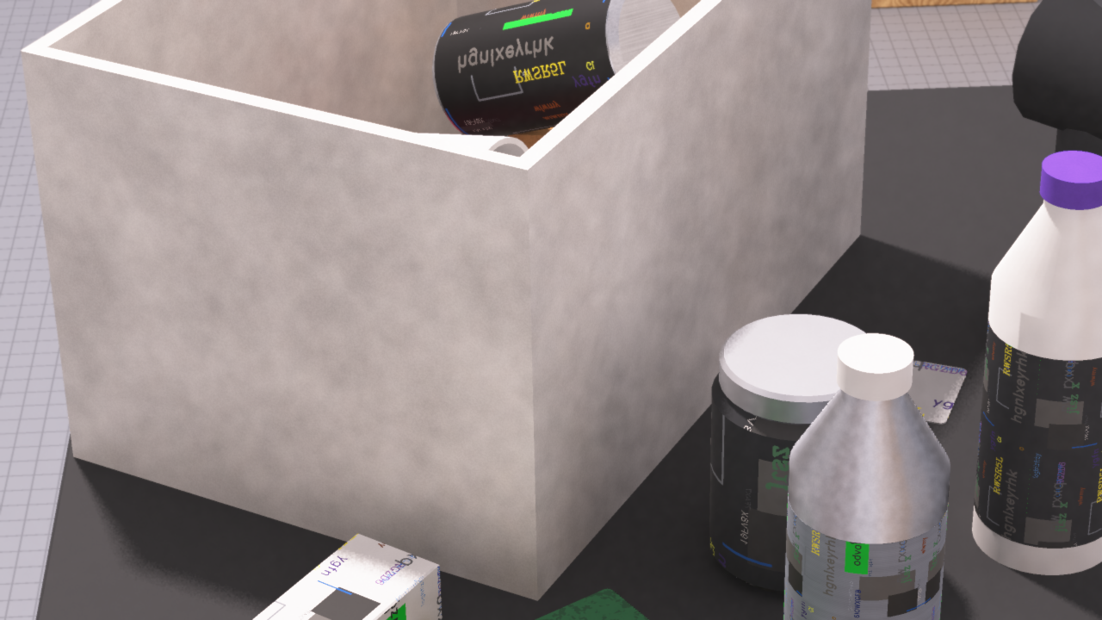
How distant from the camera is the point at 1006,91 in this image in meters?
1.65

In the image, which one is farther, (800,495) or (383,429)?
(383,429)

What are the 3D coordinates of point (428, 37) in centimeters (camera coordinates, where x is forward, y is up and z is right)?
(152.6, 15.5, -7.0)

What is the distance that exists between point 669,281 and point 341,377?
0.17 metres

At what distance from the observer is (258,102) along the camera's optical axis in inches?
45.54

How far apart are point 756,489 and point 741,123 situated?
0.21 m

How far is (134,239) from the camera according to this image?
1.23 meters

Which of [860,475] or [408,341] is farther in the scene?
[408,341]

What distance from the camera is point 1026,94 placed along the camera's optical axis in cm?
131.1

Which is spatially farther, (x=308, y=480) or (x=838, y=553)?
(x=308, y=480)

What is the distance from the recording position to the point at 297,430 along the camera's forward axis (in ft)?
4.05

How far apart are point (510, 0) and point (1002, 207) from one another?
11.96 inches

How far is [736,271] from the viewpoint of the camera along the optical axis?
133.9cm

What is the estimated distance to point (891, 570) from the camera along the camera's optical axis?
42.43 inches

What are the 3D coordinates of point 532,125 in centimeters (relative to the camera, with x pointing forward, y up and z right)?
(137.9, 9.5, -1.0)

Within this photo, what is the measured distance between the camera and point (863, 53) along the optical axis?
4.700ft

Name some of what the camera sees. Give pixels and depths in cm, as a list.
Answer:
- can (538, 59): 134.6 cm

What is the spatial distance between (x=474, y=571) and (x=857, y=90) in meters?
0.38
